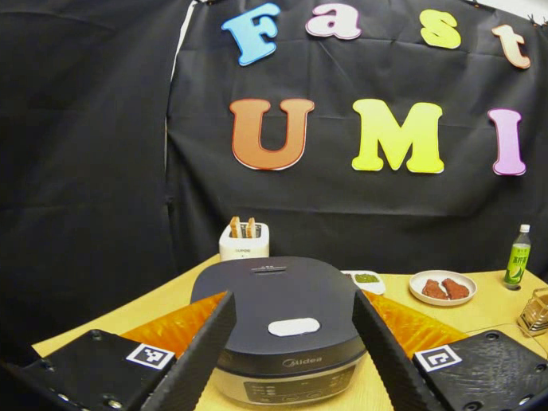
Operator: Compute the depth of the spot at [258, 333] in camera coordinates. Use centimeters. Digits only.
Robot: 20.8
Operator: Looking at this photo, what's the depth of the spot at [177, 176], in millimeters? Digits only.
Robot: 955
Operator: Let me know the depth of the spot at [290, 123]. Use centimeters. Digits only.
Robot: 81.5
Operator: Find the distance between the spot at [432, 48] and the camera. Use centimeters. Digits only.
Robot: 62.2
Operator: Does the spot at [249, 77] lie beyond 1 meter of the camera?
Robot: no
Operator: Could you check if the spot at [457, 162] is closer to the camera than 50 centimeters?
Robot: no
